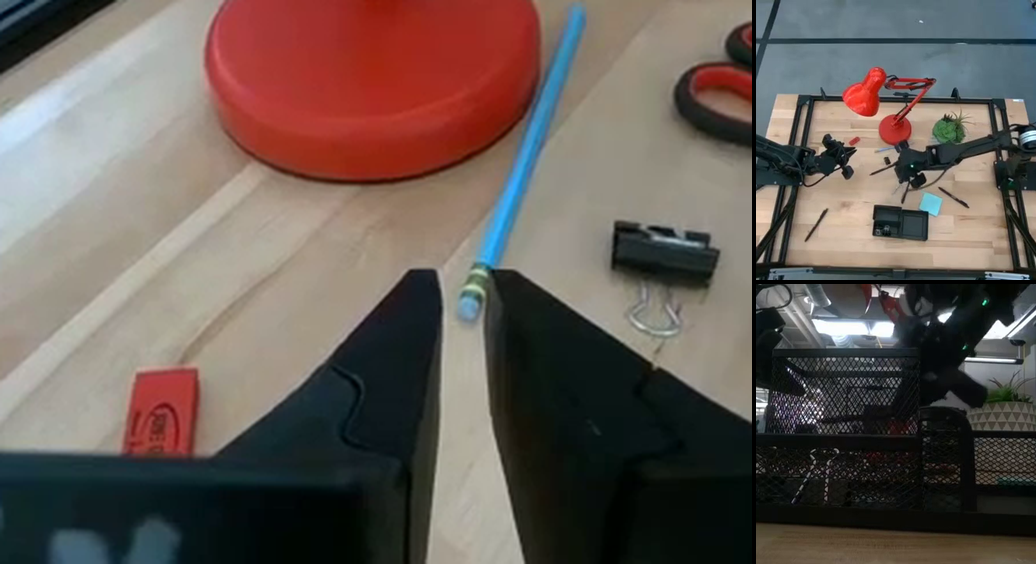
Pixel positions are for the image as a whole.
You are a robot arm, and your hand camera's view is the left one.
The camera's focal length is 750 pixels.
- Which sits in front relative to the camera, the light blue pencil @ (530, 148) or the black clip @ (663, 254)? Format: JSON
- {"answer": "black clip"}
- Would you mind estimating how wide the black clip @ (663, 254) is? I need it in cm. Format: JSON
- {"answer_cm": 2}
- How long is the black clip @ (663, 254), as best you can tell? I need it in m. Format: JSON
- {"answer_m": 0.03}
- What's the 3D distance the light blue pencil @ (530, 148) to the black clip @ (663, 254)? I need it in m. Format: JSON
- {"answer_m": 0.07}
